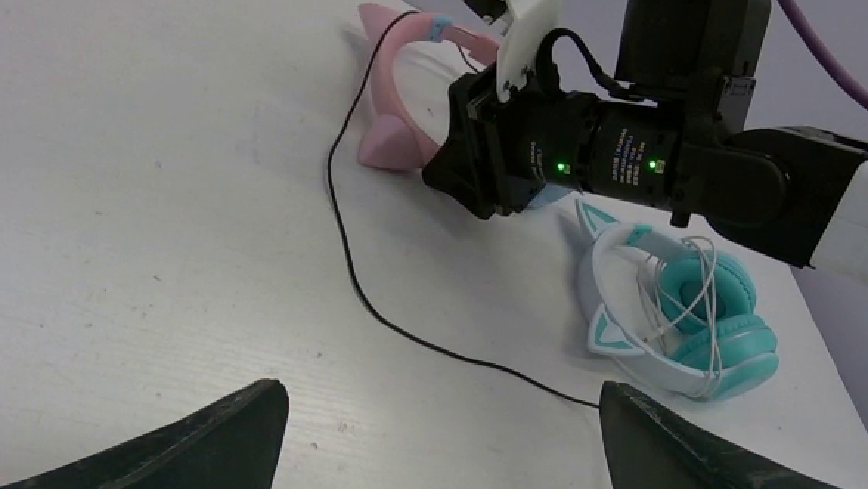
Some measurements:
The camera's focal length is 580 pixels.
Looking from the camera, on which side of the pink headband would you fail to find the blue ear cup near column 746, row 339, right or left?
Left.
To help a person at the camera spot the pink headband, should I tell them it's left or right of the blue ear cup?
Left.
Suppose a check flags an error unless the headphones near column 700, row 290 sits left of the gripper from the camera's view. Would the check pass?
No.
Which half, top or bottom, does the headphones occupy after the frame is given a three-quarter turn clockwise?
Top.
